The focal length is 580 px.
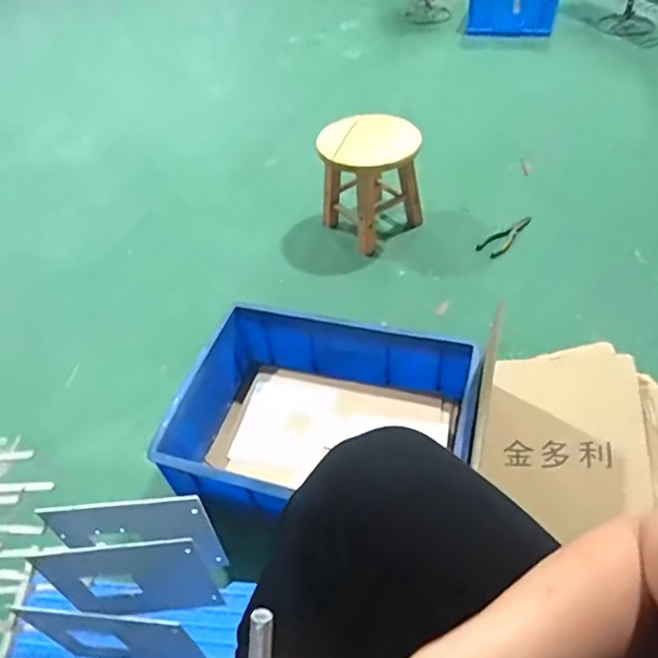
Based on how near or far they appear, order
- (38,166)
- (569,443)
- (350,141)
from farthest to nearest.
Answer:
(38,166), (350,141), (569,443)

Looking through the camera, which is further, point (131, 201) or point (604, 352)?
point (131, 201)

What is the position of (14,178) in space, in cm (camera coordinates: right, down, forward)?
(-105.1, -50.2, 193.7)

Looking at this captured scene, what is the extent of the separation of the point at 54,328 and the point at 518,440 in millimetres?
1626

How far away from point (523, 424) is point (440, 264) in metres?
0.633

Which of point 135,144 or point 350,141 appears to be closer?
point 350,141

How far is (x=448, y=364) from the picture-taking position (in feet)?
3.454

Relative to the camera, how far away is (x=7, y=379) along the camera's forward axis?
1.972m

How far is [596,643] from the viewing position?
0.309 meters

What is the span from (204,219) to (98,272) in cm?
41.1

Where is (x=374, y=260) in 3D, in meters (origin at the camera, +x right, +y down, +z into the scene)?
(0.121, -0.181, 1.528)

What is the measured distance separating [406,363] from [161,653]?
2.078ft

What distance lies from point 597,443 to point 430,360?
1.016 feet

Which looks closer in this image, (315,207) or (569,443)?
(569,443)

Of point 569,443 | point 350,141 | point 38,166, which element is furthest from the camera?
point 38,166

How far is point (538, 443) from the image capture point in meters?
1.014

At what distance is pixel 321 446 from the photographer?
100.9cm

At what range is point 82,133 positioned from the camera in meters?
1.944

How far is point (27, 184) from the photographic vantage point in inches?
76.78

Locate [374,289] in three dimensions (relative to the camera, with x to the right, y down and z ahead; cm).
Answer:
(11.8, -10.5, 151.8)

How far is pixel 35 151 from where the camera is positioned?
1936mm

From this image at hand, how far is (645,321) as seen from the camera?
1.350 meters

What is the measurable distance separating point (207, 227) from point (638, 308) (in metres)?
1.382
